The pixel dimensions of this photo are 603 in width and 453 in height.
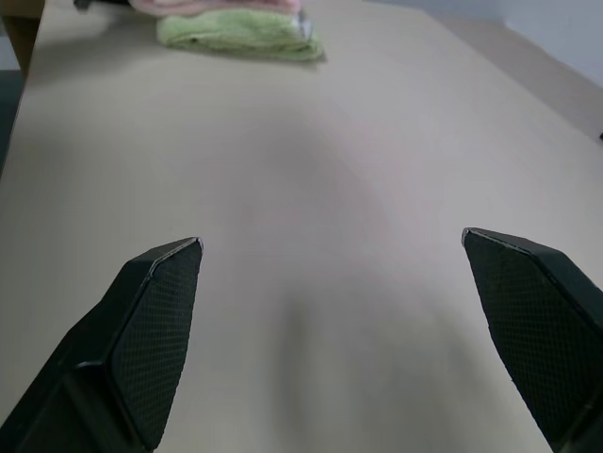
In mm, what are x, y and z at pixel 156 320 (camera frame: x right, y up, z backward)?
(-27, -18, -70)

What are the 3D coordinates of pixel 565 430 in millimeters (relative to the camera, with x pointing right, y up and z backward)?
(46, -35, -63)

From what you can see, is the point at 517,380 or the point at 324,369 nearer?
the point at 517,380

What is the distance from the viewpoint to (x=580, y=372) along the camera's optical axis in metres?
0.06

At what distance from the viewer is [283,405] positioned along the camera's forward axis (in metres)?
0.15

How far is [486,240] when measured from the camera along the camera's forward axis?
9.1cm

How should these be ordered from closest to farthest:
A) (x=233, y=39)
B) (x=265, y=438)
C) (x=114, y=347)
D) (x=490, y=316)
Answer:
(x=114, y=347) < (x=490, y=316) < (x=265, y=438) < (x=233, y=39)

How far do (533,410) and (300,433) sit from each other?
0.313ft

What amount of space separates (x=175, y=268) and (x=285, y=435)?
0.10 m

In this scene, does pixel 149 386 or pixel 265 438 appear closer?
pixel 149 386

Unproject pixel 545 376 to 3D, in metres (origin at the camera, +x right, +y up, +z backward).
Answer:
(0.046, -0.028, -0.069)

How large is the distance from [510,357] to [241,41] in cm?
37.3

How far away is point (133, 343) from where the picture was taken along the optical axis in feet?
0.20

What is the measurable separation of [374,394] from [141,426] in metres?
0.12

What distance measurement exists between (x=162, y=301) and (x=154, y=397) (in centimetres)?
1.8

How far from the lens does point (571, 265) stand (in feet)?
0.23

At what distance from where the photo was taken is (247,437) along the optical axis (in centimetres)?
13.7

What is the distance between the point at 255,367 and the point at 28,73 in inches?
12.31

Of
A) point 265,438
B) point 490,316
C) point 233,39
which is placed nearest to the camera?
point 490,316

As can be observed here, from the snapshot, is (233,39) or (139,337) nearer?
(139,337)

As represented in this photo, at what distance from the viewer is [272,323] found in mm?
174

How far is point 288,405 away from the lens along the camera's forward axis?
150 millimetres

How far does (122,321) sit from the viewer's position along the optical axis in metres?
0.06
